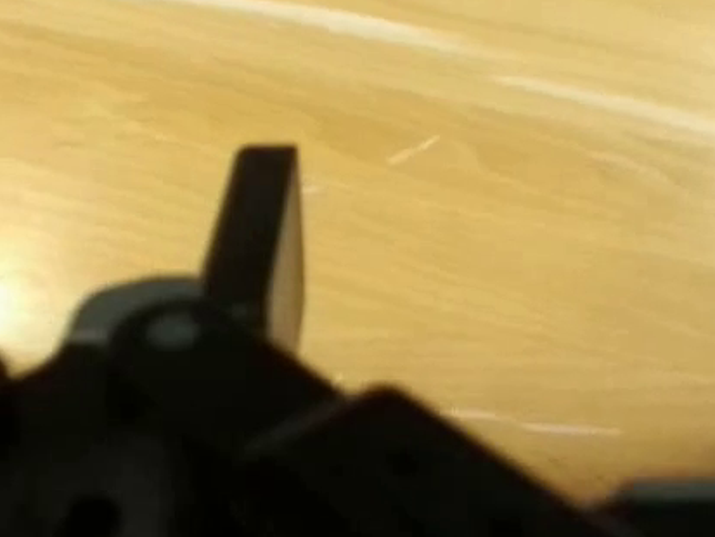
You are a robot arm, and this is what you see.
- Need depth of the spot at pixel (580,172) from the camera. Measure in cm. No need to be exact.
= 40
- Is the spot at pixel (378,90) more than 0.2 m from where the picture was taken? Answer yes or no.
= Yes
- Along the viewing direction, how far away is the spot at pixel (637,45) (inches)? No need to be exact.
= 15
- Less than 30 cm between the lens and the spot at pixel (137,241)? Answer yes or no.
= No
